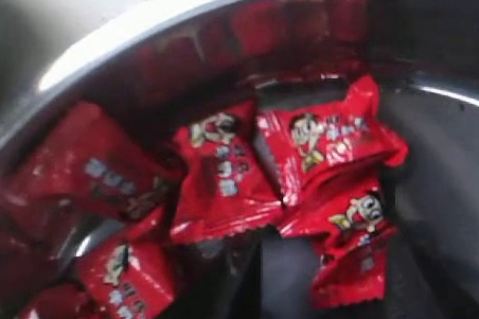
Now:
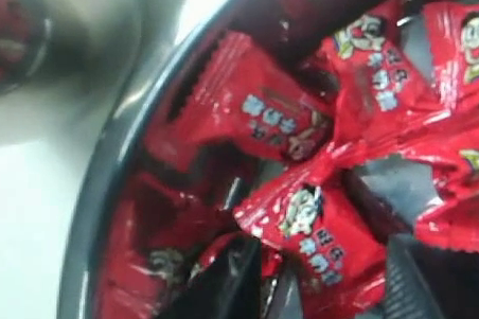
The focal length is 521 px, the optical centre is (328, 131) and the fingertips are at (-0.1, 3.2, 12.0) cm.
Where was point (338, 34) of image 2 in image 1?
[193, 126]
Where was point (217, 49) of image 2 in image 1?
[65, 116]
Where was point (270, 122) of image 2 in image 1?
[111, 184]
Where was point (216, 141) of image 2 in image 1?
[53, 196]
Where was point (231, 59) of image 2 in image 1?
[78, 126]
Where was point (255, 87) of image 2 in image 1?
[100, 152]
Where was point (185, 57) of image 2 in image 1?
[32, 121]
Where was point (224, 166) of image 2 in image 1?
[60, 219]
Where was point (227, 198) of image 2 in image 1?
[60, 249]
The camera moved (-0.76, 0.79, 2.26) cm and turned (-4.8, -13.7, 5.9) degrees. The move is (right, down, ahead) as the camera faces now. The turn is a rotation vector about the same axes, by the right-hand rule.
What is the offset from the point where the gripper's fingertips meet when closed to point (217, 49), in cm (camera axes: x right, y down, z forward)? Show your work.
Same point in image 1: (65, 116)
Lens distortion: small
Corrected for the turn = (65, 116) rotated by (4.8, 13.7, -5.9) degrees = (204, 94)
Disparity in y = 94 - 49 = 45 px
Pixels from centre = 94 - 131 = -37 px
Depth = (focal length · move down - pixels from centre · move ahead) / disparity = (521 · 0.79 - (-37) · 2.26) / 45 = (411.59 - (-83.62)) / 45 = 495.21 / 45 = 11.0 cm
Right of the camera = (x - centre x) · depth / focal length = (217 - 328) · 11.0 / 521 = -2.3 cm
Down from the camera = (y - centre y) · depth / focal length = (49 - 131) · 11.0 / 521 = -1.7 cm
Offset = (right, down, depth) - fingertips = (-2.3, -1.7, 11.0) - (-0.1, 3.2, 12.0) = (-2.2, -4.9, -1.0) cm
Between the fingers? no
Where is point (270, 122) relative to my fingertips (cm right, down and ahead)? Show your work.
Same point in image 1: (111, 184)
Lens distortion: small
Corrected for the turn = (111, 184) rotated by (4.8, 13.7, -5.9) degrees = (251, 152)
Disparity in y = 152 - 122 = 30 px
Pixels from centre = 152 - 131 = 21 px
Depth = (focal length · move down - pixels from centre · move ahead) / disparity = (521 · 0.79 - 21 · 2.26) / 30 = (411.59 - 47.46) / 30 = 364.13 / 30 = 12.1 cm
Right of the camera = (x - centre x) · depth / focal length = (270 - 328) · 12.1 / 521 = -1.3 cm
Down from the camera = (y - centre y) · depth / focal length = (122 - 131) · 12.1 / 521 = -0.2 cm
Offset = (right, down, depth) - fingertips = (-1.3, -0.2, 12.1) - (-0.1, 3.2, 12.0) = (-1.2, -3.4, 0.1) cm
Between the fingers? no
